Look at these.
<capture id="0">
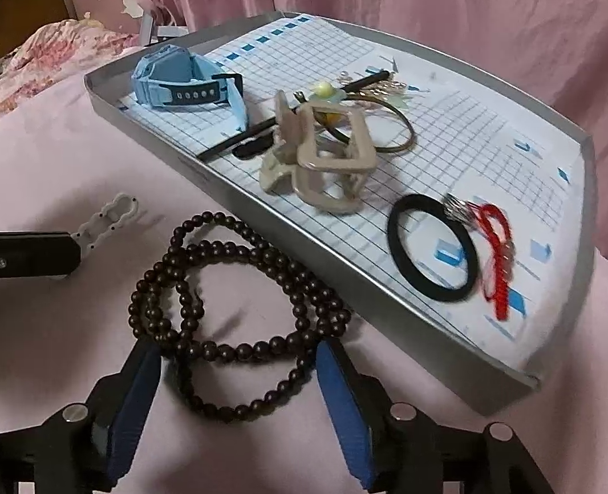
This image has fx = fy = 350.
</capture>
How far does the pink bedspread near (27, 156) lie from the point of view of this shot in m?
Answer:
Its depth is about 0.212 m.
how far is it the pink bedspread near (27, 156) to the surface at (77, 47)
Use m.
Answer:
Just about 1.558 m.
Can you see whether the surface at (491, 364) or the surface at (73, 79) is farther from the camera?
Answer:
The surface at (73, 79) sits farther back.
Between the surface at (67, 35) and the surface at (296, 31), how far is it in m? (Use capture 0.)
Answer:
About 1.784 m.
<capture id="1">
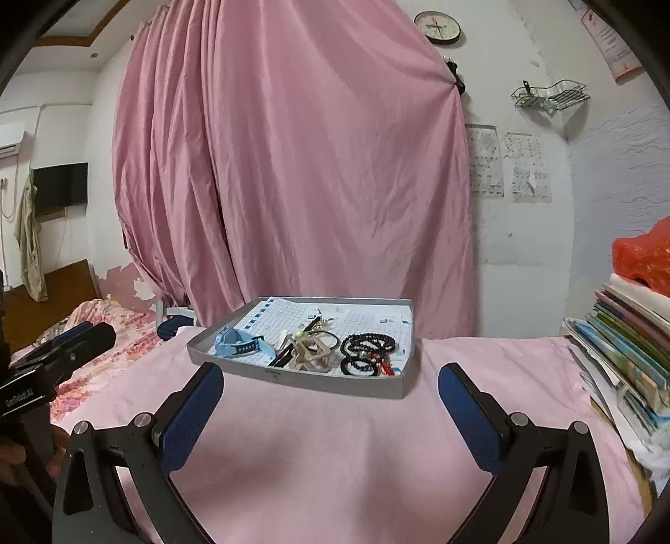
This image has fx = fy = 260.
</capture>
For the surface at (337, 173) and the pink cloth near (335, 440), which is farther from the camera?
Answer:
The surface at (337, 173).
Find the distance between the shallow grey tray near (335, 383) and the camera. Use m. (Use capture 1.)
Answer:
0.291 m.
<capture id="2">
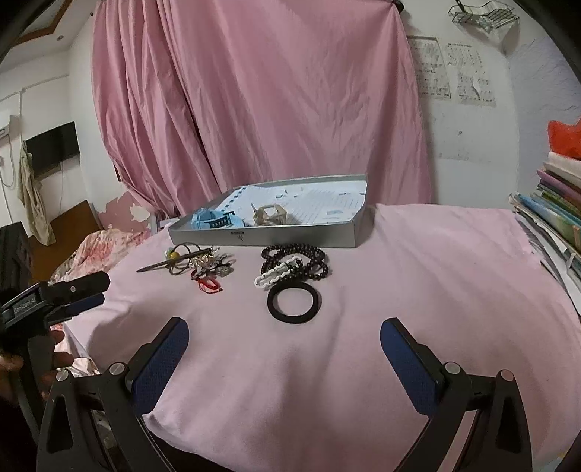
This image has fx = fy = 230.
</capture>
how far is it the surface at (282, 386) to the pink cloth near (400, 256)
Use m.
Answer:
That's roughly 0.184 m.
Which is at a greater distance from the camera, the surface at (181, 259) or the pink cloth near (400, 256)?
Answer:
That's the surface at (181, 259).
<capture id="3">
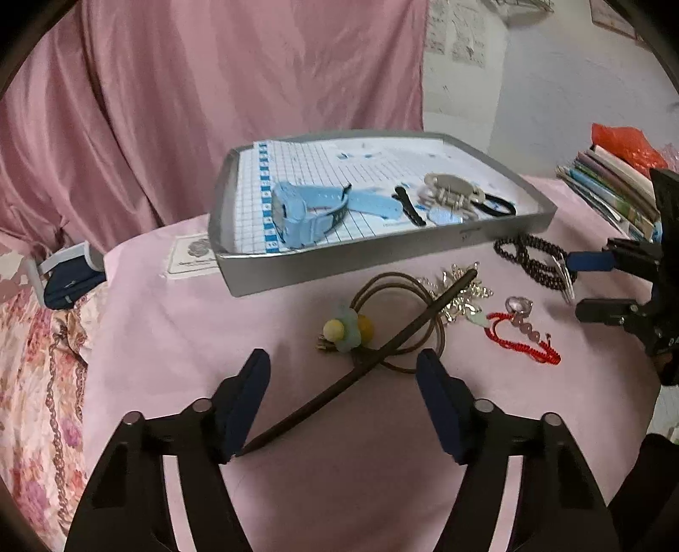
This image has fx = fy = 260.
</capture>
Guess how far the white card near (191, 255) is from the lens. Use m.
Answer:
I'd say 0.194 m.
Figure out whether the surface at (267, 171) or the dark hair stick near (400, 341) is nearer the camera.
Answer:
The dark hair stick near (400, 341), by the look of it.
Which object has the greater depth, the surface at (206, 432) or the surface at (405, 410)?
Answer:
The surface at (405, 410) is further away.
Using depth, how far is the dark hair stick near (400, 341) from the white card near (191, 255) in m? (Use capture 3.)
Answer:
Somewhere around 0.178 m.
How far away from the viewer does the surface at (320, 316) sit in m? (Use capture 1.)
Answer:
0.475 m, roughly.
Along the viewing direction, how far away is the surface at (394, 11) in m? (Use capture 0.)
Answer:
0.615 m.
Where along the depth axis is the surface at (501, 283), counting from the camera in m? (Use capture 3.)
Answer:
That's 0.180 m.
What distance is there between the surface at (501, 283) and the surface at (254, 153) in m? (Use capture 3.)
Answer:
roughly 0.304 m
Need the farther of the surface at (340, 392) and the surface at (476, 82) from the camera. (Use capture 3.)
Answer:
The surface at (476, 82) is further away.
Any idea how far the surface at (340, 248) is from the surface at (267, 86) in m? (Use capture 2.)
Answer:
roughly 0.819 m
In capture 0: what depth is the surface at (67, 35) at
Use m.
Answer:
It's roughly 1.274 m from the lens.
